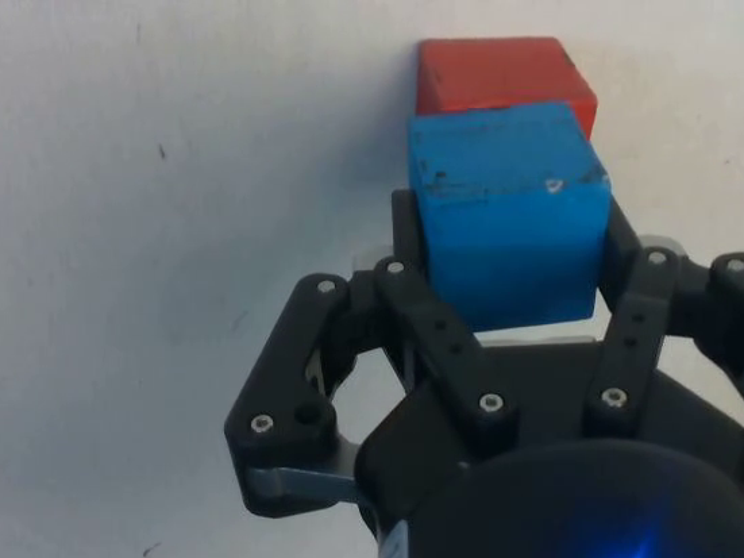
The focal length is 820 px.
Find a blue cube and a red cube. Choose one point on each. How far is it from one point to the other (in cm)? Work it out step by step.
Blue cube: pixel (508, 181), depth: about 20.2 cm
Red cube: pixel (466, 73), depth: about 26.7 cm
Offset across the image: about 4.8 cm
Depth offset = 26.7 - 20.2 = 6.5 cm
Distance = sqrt(offset across the image^2 + depth offset^2) = sqrt(4.8^2 + 6.5^2) = 8.1 cm
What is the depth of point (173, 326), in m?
0.356
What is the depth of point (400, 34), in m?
0.285
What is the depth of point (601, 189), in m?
0.198
